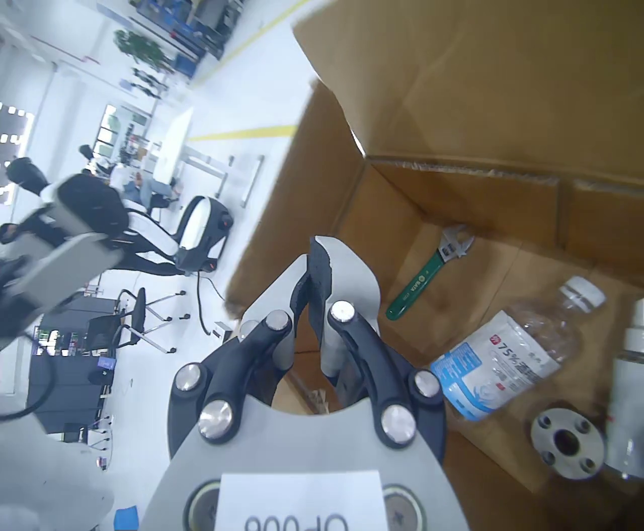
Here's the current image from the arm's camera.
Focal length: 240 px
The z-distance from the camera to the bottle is 0.6 feet.
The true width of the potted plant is 1.6 feet.
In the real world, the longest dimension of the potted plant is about 3.4 feet.
